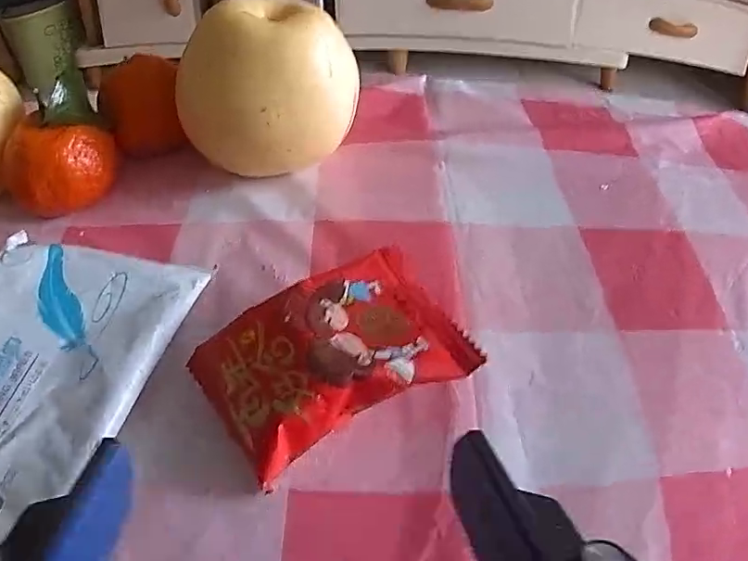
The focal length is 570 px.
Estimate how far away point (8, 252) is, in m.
0.195
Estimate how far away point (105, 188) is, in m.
0.246
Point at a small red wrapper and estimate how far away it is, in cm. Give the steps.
Pixel: (352, 335)
Edge pixels: (223, 420), (430, 300)
Size in the image = √((430 − 223)² + (420 − 300)²) = 239 px
Real size ≈ 7.2 cm
Distance from the camera = focal length × real size / size in the image = 570 × 7.2 / 239 = 17.2 cm
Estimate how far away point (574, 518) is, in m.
0.137
